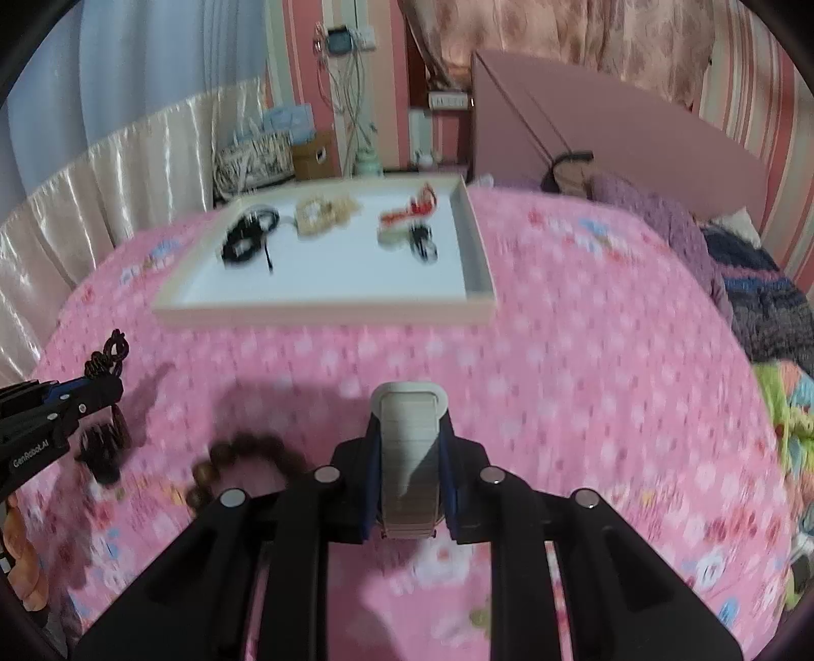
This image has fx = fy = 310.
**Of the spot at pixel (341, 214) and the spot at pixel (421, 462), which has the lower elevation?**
spot at pixel (341, 214)

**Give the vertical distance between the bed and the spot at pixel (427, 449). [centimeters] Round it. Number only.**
9

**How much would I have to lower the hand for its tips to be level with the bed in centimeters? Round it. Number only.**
7

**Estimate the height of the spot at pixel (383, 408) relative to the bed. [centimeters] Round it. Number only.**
9

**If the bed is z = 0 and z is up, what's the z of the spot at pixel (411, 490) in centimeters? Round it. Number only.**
8

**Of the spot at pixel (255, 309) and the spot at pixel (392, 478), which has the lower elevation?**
spot at pixel (255, 309)

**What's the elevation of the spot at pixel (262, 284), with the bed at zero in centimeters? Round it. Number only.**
0

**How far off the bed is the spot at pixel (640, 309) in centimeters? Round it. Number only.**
0

